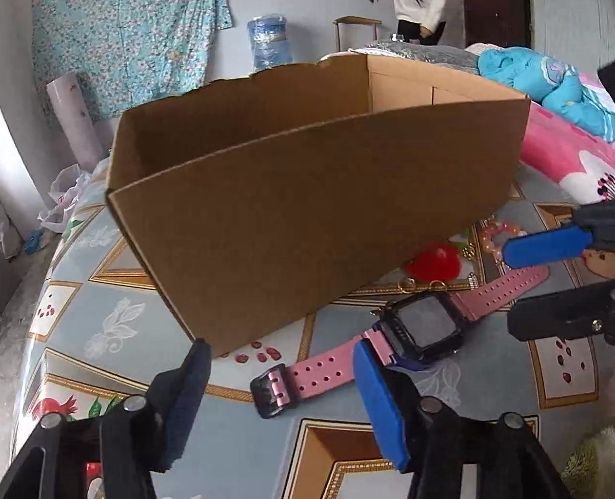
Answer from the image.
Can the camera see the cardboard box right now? yep
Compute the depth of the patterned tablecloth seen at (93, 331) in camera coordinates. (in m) roughly 0.176 meters
